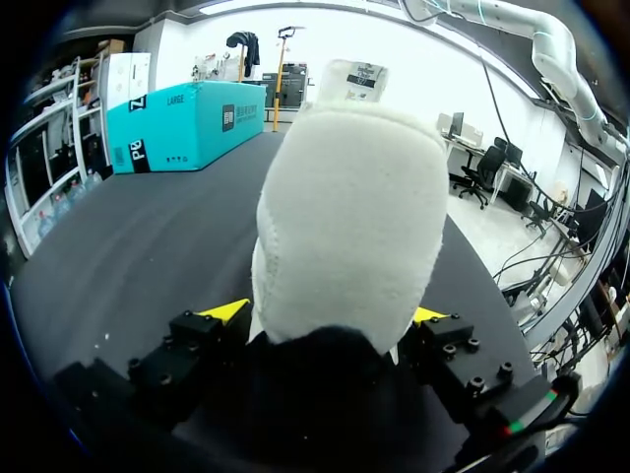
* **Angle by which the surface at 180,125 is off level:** 88°
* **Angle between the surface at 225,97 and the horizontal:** 89°
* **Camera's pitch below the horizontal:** 38°
